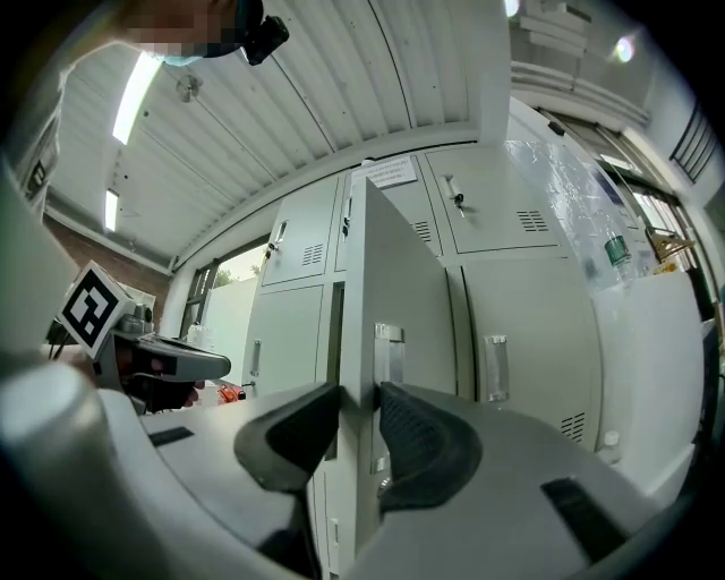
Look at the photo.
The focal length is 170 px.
(1) Work out which of point (x=203, y=308) and point (x=258, y=284) is closer to the camera.
Solution: Point (x=258, y=284), I think.
(2) Say which is more distant from the camera: point (x=321, y=355) or point (x=227, y=279).
Solution: Point (x=227, y=279) is the farther one.
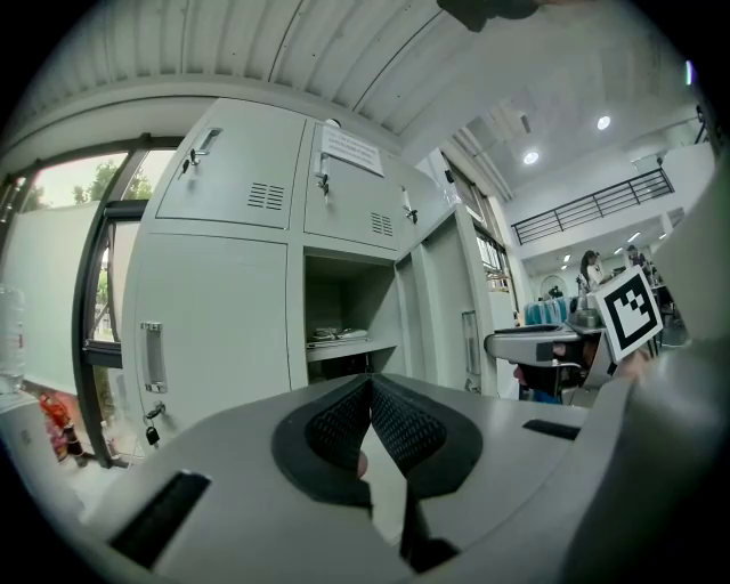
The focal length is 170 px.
(3) Work out which of point (x=277, y=338) and point (x=390, y=407) is closer to the camera.
Solution: Point (x=390, y=407), I think.
(4) Say which is more distant from the camera: point (x=358, y=202) or point (x=431, y=402).
Solution: Point (x=358, y=202) is the farther one.
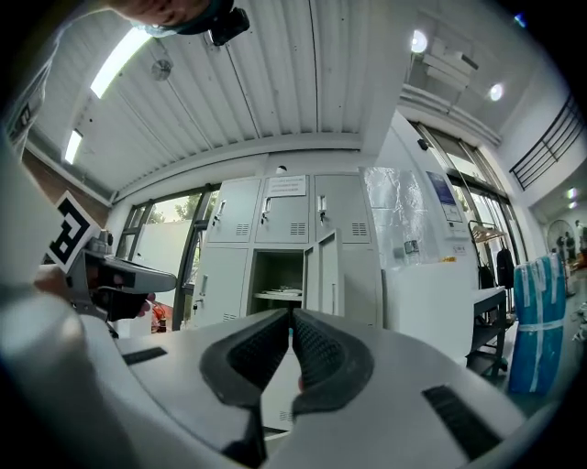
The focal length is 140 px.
(5) Work out which of point (x=275, y=174) and the open door at (x=324, y=275) is closer to the camera.
Solution: The open door at (x=324, y=275), I think.
(6) Say which is more distant from the camera: point (x=237, y=137) or point (x=406, y=251).
Solution: Point (x=237, y=137) is the farther one.
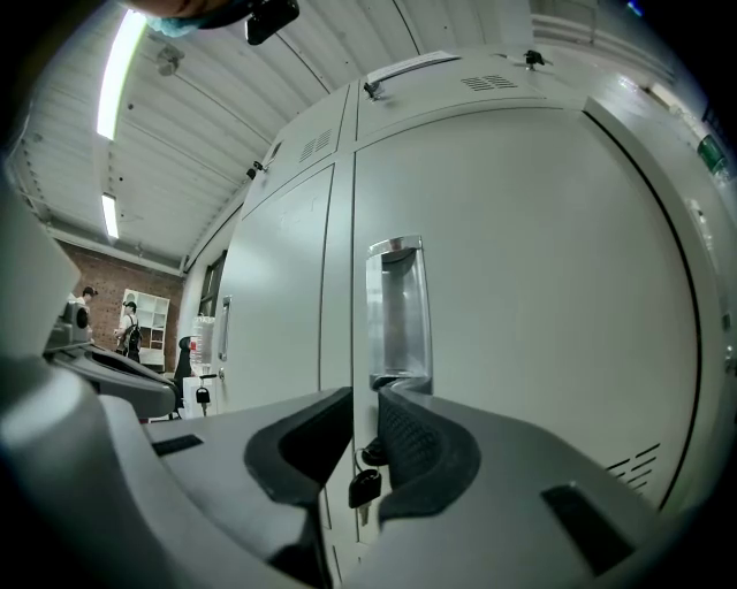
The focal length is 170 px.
(7) Work out which of point (x=476, y=405) and point (x=276, y=209) is closer to the camera.
Solution: Point (x=476, y=405), I think.
(8) Say which is more distant from the camera: point (x=268, y=268) or the shiny handle at (x=397, y=312).
Solution: Point (x=268, y=268) is the farther one.
